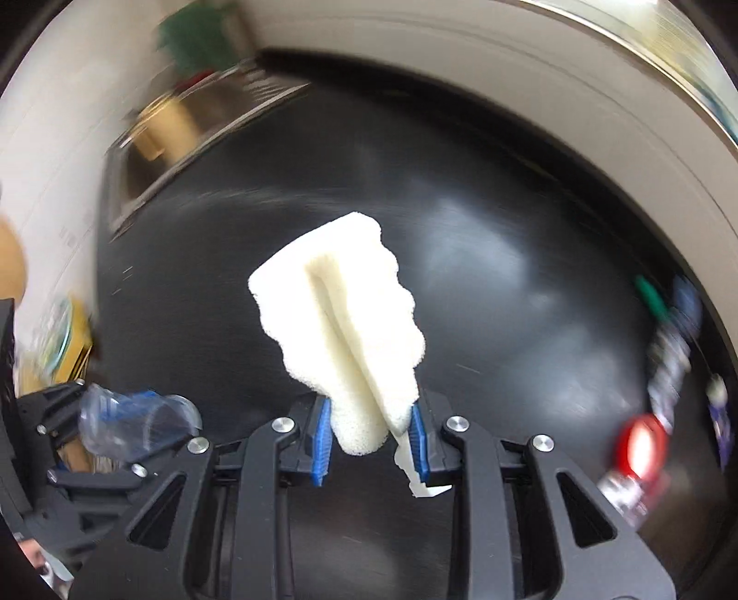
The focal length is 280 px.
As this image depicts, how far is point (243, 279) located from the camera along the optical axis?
0.684ft

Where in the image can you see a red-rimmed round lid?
[644, 446]

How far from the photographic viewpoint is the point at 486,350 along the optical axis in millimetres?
157

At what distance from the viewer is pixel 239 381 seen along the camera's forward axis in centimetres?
17.9

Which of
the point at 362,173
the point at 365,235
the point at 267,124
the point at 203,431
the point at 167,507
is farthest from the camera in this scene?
the point at 267,124

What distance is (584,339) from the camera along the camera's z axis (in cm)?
14.7

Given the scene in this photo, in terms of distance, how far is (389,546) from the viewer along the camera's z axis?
0.12 m

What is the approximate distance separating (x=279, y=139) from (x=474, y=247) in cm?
25.1

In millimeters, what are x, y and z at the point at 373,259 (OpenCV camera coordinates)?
(0, -15, 89)

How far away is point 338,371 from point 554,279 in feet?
0.51

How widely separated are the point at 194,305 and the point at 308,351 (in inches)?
6.98

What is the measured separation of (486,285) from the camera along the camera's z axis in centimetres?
17.1

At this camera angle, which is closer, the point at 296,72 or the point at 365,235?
the point at 365,235

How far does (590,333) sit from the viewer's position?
14.7 centimetres

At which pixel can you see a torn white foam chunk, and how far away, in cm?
[342, 323], 9.2 cm

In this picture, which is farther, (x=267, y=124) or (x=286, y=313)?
(x=267, y=124)

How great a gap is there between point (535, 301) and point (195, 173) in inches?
15.84

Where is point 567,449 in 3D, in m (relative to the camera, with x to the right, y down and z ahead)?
(0.118, 0.086, 0.127)

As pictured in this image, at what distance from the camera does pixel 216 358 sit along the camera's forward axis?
0.19m
